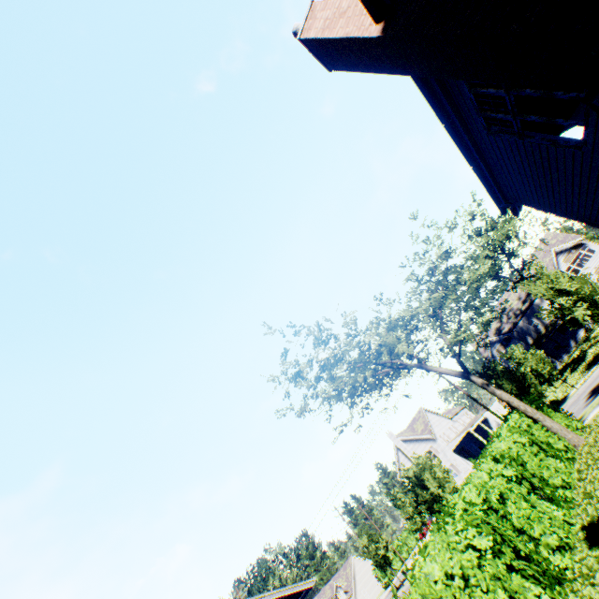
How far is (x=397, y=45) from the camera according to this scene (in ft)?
14.8

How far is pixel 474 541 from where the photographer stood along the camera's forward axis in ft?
21.1

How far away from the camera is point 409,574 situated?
19.2ft

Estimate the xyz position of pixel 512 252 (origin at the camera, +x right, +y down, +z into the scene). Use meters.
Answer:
(22.26, -4.94, 31.31)

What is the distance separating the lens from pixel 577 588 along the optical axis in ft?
20.2

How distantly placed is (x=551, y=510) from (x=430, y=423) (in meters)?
49.1

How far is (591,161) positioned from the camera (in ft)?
21.1

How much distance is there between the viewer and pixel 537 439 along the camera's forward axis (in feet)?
40.1

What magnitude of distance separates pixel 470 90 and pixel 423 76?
1.65m

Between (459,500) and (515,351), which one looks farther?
(515,351)

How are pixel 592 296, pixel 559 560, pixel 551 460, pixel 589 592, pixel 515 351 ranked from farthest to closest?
pixel 515 351
pixel 592 296
pixel 551 460
pixel 559 560
pixel 589 592

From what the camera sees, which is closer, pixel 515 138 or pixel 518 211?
pixel 515 138

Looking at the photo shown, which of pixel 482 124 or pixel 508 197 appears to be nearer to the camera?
pixel 482 124

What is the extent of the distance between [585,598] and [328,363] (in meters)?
11.4

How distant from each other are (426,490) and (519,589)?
22.9 m

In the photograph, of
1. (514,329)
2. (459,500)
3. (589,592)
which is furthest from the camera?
(514,329)

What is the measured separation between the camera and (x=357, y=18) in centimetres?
480

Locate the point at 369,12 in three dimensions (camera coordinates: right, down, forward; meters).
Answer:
(1.01, -4.17, 4.36)

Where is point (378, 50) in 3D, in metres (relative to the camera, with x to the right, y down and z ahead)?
(1.28, -4.04, 4.85)

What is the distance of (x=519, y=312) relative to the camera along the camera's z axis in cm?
4466

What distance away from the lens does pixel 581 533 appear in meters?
7.45

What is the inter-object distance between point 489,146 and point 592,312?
1723 cm

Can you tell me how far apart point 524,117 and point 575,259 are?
6111 centimetres
